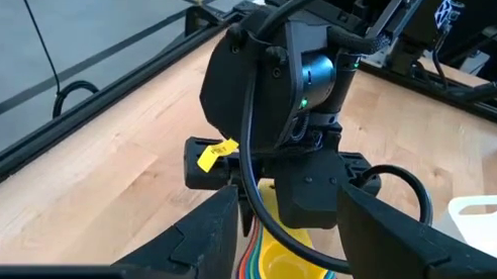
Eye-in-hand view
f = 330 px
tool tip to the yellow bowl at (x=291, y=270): 17.0cm
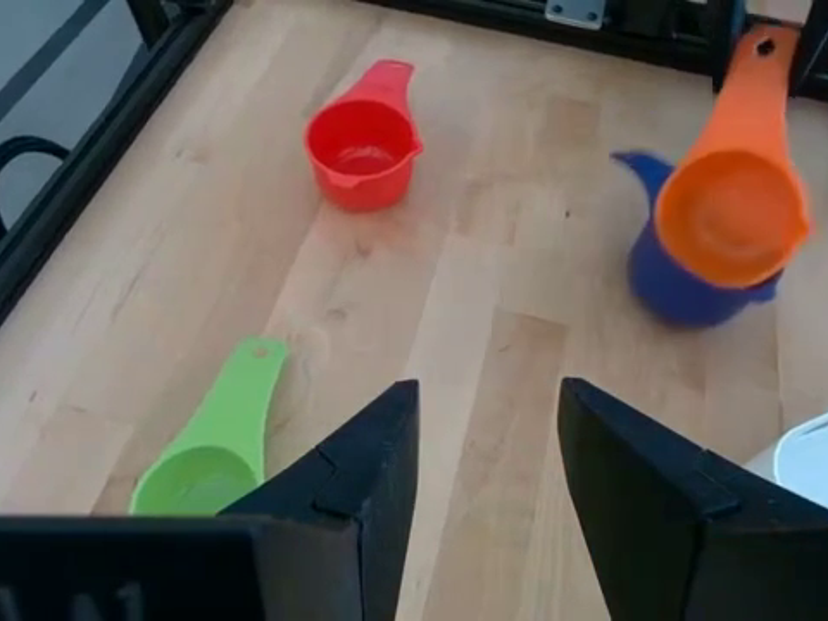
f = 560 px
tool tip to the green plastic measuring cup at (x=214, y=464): 23.4cm
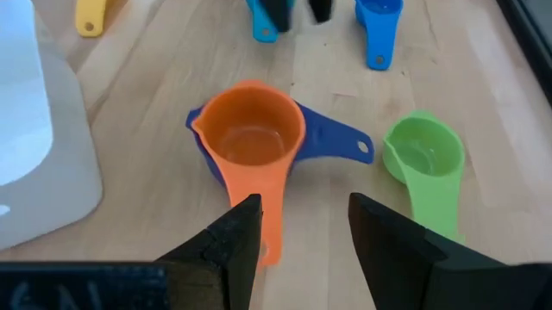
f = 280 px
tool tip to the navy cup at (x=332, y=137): 12.3cm
